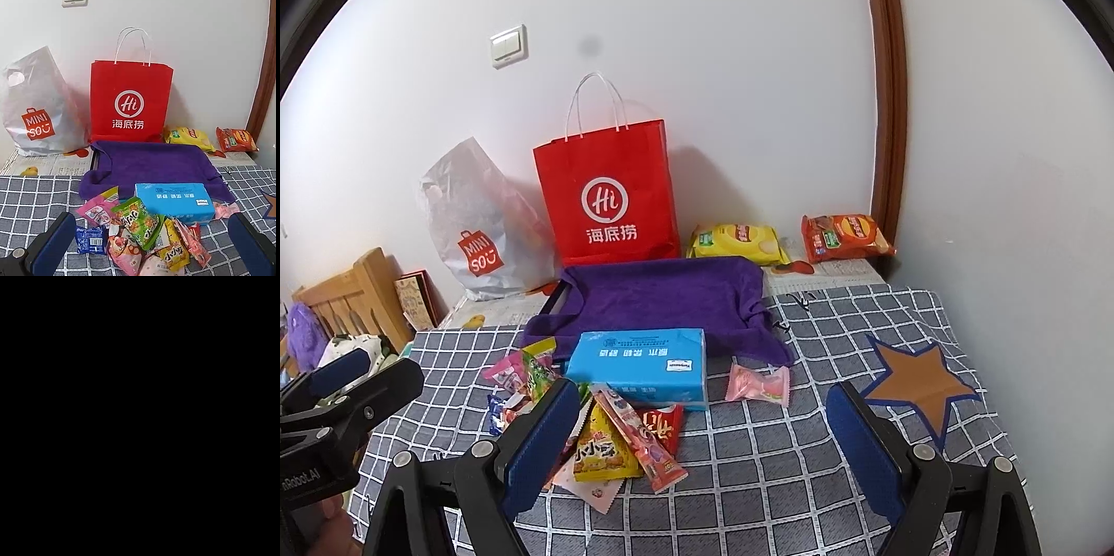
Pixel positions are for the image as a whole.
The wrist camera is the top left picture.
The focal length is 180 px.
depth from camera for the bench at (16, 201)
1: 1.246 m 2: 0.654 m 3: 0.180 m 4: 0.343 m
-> 4
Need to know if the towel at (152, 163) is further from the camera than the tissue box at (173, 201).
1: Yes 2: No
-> 1
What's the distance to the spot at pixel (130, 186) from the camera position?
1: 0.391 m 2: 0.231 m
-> 1
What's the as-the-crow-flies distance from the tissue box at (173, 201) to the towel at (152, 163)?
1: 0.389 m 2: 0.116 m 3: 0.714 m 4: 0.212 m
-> 4
